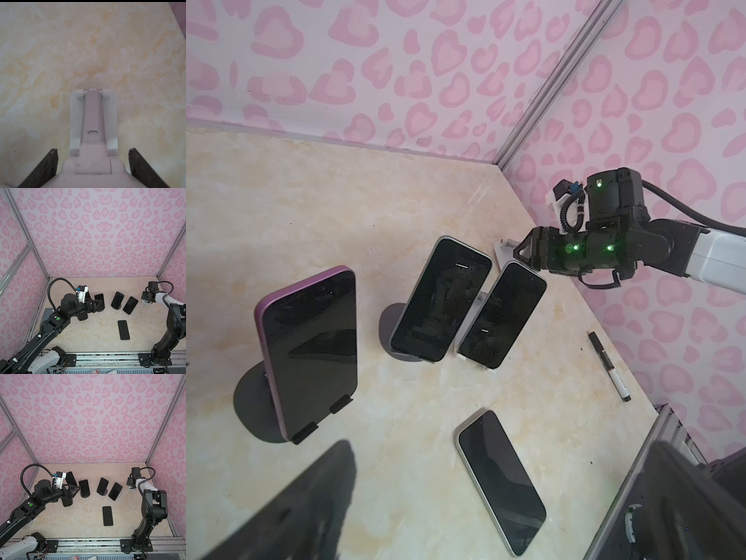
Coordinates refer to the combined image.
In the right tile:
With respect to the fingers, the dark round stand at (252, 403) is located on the left.
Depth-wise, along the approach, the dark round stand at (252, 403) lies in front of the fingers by 0.161 m.
